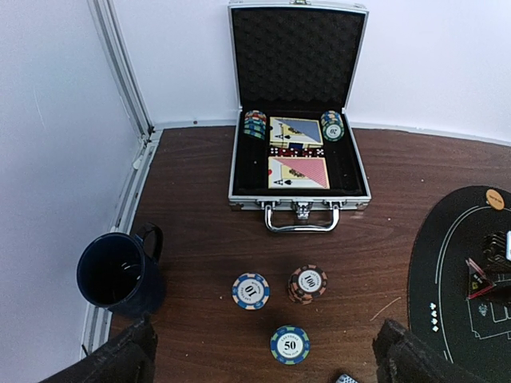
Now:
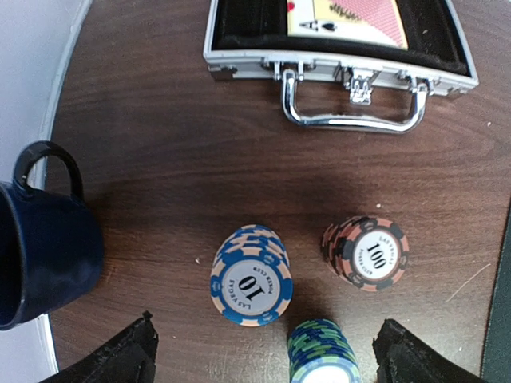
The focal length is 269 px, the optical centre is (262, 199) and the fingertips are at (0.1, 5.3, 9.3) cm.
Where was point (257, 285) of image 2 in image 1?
[253, 289]
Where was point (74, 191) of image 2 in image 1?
[155, 255]
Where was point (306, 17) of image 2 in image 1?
[277, 178]
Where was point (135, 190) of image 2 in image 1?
[187, 262]
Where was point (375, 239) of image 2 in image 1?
[308, 273]
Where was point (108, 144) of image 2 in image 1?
[172, 237]
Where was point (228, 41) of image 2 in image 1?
[240, 191]
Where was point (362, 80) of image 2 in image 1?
[303, 207]
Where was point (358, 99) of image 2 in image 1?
[301, 216]
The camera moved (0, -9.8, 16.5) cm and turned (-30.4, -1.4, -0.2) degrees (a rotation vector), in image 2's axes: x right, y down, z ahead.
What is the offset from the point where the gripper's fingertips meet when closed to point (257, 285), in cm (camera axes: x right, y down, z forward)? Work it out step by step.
Same point in image 1: (253, 289)
Lens distortion: small
Without the rotation = (253, 289) rotated by (30.4, 1.4, 0.2) degrees = (260, 142)
Disparity in y = 142 - 285 = -143 px
Pixels from centre = 142 - 199 = -57 px
Depth = (focal length * move down - pixels from centre * move ahead) / disparity = (269 * (-9.8) - (-57) * 16.5) / (-143) = (-2636.2 - (-940.5)) / (-143) = -1695.7 / (-143) = 11.9 cm
Right of the camera = (x - centre x) * depth / focal length = (257 - 262) * 11.9 / 269 = -0.2 cm
Down from the camera = (y - centre y) * depth / focal length = (285 - 199) * 11.9 / 269 = 3.8 cm
From the fingertips = (right, down, depth) - fingertips = (-0.2, 3.8, 11.9) - (0.1, 5.3, 9.3) = (-0.3, -1.5, 2.6) cm
Would closing now pinch that exact spot? no
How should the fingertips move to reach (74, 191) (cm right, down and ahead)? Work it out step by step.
Same point in image 1: (155, 255)
Lens distortion: too large to triangulate
Depth by eye ≈ 15.8 cm
Right of the camera ≈ -13.2 cm
Down from the camera ≈ -0.6 cm
From the fingertips = (right, down, depth) - fingertips = (-13.2, -0.6, 15.8) - (0.1, 5.3, 9.3) = (-13.3, -5.9, 6.5) cm
Would closing now pinch that exact spot? no
